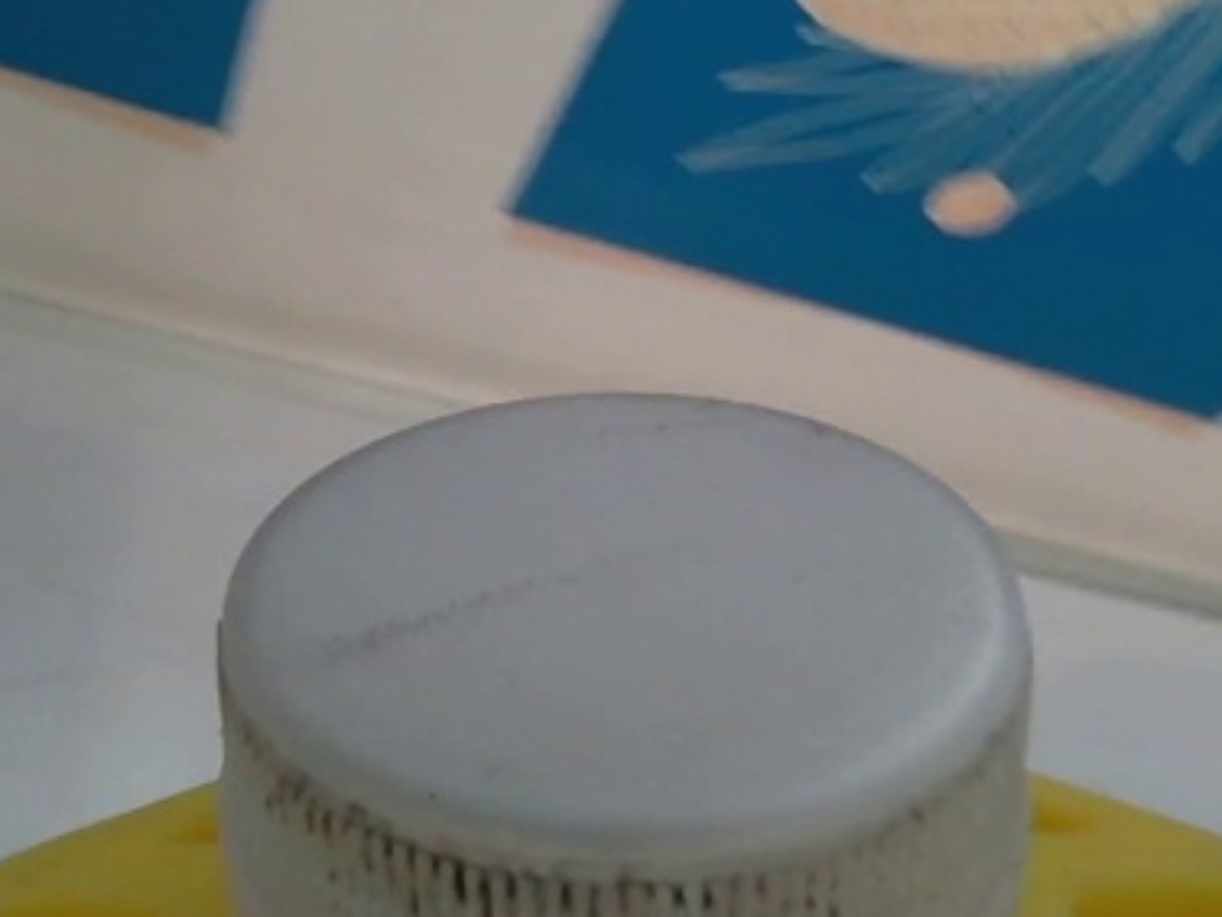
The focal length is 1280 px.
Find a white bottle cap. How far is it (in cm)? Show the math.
Position in the image: (628, 694)
Edge pixels: (225, 764), (1022, 764)
Apparent size = 1022 − 225 = 797 px
True size ≈ 4.0 cm
Depth = focal length × true size ÷ apparent size = 1280 × 4.0 ÷ 797 = 6.4 cm
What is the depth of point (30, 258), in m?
0.592
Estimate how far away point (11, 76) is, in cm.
51.0
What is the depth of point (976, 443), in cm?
71.0
